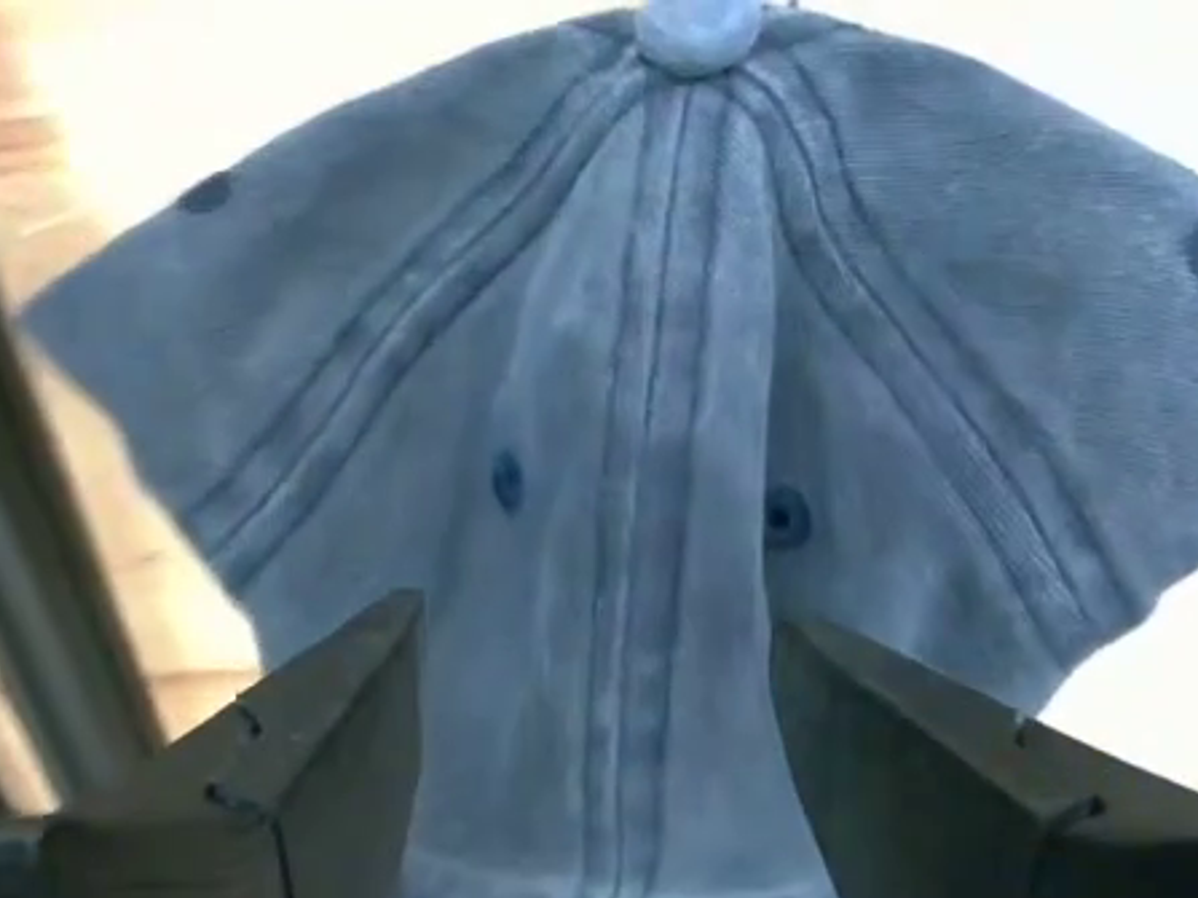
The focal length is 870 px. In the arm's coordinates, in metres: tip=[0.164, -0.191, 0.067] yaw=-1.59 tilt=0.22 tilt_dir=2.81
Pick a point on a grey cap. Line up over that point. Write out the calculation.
Grey cap: pixel (655, 344)
Where the gripper would land: (600, 516)
Error right in the image ≈ 0.008 m
Error up in the image ≈ 0.024 m
Image right, in the arm's axes = (cos(yaw), sin(yaw)) = (cos(-1.59), sin(-1.59)) = (-0.019, -1.000)
Image up, in the arm's axes = (-sin(yaw), cos(yaw)) = (1.000, -0.019)
Move = error right × image right + error up × image up = 0.008 × (-0.019, -1.000) + 0.024 × (1.000, -0.019) = (0.024, -0.008) m
New position = tip + move = (0.164, -0.191) + (0.024, -0.008) = (0.188, -0.199) m
Distance to move = √(0.024² + (-0.008)²) = 0.025 m
Lined up already (within 0.02 m)? 0.025 ≥ 0.02, so no
